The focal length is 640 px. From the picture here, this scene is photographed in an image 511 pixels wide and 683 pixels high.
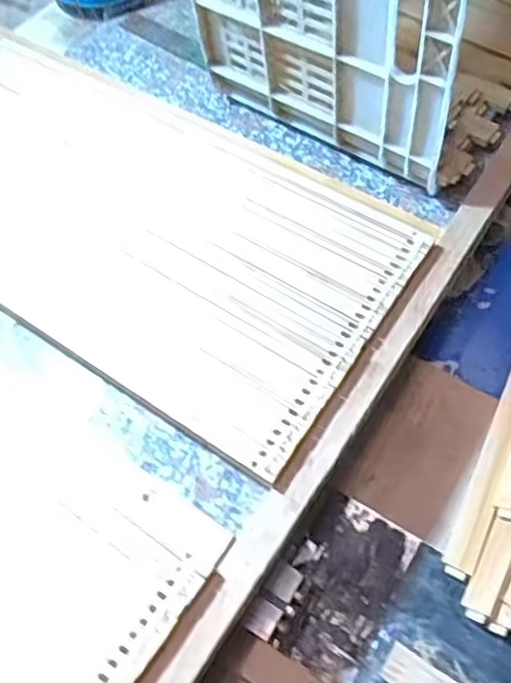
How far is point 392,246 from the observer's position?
611 millimetres

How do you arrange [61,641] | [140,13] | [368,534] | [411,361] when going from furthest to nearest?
[140,13] > [411,361] > [368,534] > [61,641]

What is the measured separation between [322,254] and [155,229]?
174 mm

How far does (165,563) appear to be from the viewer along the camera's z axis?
19.82 inches

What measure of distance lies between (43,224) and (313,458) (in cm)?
37.4

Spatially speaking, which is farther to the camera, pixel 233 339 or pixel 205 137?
pixel 205 137

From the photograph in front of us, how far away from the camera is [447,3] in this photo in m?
0.459

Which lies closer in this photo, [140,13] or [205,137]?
[205,137]

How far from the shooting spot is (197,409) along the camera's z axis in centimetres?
55.7

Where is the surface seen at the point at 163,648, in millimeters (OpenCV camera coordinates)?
(-66, 219, 482)

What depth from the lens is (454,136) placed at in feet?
2.171

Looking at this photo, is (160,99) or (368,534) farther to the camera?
(160,99)

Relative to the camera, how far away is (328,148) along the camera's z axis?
2.311 ft

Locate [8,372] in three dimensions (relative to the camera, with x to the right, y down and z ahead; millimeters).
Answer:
(-233, 28, 619)

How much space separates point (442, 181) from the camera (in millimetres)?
643

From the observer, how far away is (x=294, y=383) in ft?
1.833

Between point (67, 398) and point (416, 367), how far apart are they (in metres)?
0.359

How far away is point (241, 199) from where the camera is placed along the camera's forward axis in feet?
2.146

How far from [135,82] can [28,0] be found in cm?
24.3

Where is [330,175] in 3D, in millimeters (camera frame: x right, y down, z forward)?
(82, -180, 682)

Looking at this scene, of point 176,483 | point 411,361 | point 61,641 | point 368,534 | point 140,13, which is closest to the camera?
point 61,641

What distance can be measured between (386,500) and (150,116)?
492 mm

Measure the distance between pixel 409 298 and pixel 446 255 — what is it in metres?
0.064
